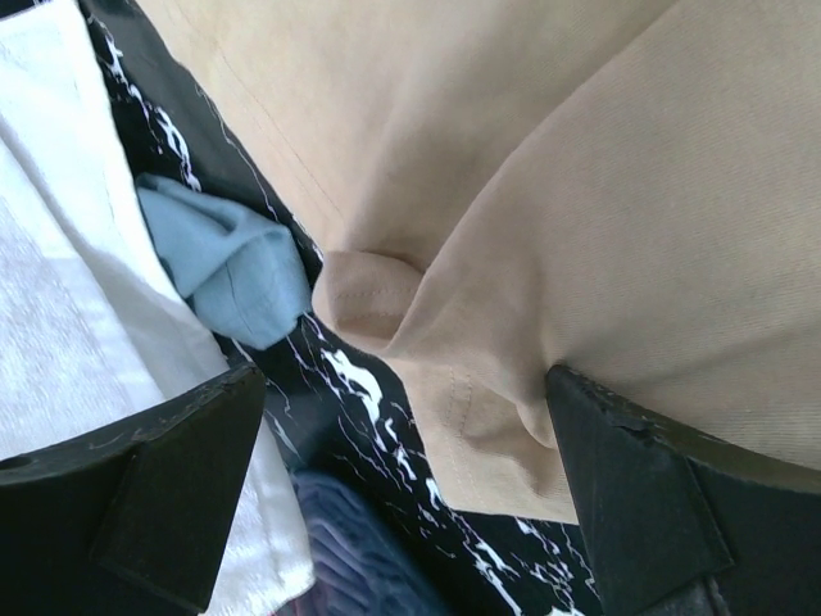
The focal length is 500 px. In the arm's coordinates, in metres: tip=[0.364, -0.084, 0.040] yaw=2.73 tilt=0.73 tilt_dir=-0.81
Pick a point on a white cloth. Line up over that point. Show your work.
White cloth: at (100, 340)
Where the gripper would land: (425, 361)
Error right in the picture ≈ -0.167 m
Error up in the picture ≈ -0.051 m, after correcting for the viewing angle (in raw pixels, the point is above the landing spot)
Picture right, in the arm's axes = (cos(yaw), sin(yaw)) = (cos(2.73), sin(2.73)) = (-0.916, 0.400)
Picture up, in the arm's axes = (-sin(yaw), cos(yaw)) = (-0.400, -0.916)
Move = error right · picture right + error up · picture up = -0.167 · (-0.916, 0.400) + (-0.051) · (-0.400, -0.916) = (0.173, -0.020) m
Goal = tip + move = (0.364, -0.084) + (0.173, -0.020) = (0.537, -0.104) m
Length of the move = √(0.173² + (-0.020)²) = 0.174 m
Lined up to begin with (within 0.02 m)? 0.174 ≥ 0.02, so no
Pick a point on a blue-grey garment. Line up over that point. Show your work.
Blue-grey garment: at (232, 262)
Where the gripper would land: (425, 361)
Error right in the picture ≈ -0.134 m
Error up in the picture ≈ -0.020 m, after correcting for the viewing angle (in raw pixels, the point is above the landing spot)
Picture right, in the arm's axes = (cos(yaw), sin(yaw)) = (cos(2.73), sin(2.73)) = (-0.916, 0.400)
Picture up, in the arm's axes = (-sin(yaw), cos(yaw)) = (-0.400, -0.916)
Move = error right · picture right + error up · picture up = -0.134 · (-0.916, 0.400) + (-0.020) · (-0.400, -0.916) = (0.131, -0.035) m
Goal = tip + move = (0.364, -0.084) + (0.131, -0.035) = (0.495, -0.119) m
Length of the move = √(0.131² + (-0.035)²) = 0.136 m
Lined up to begin with (within 0.02 m)? 0.136 ≥ 0.02, so no
